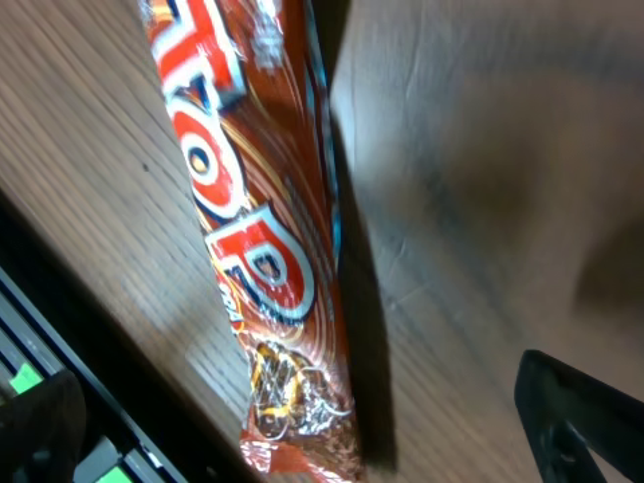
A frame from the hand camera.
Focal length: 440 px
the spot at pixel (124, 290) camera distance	17 centimeters.
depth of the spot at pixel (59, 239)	18 centimeters.
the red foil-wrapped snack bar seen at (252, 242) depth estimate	11 centimeters.
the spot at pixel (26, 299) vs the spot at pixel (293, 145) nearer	The spot at pixel (293, 145).
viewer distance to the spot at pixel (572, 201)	11 centimeters.
